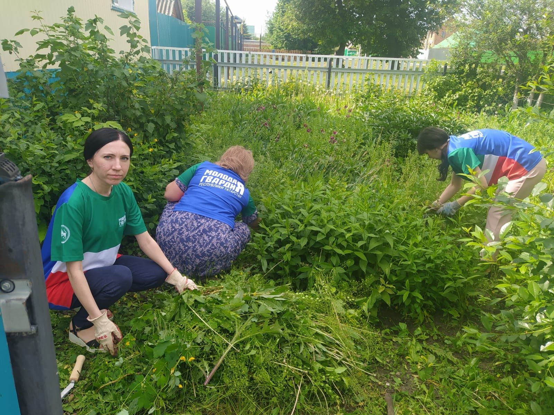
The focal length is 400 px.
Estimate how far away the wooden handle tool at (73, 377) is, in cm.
208.6
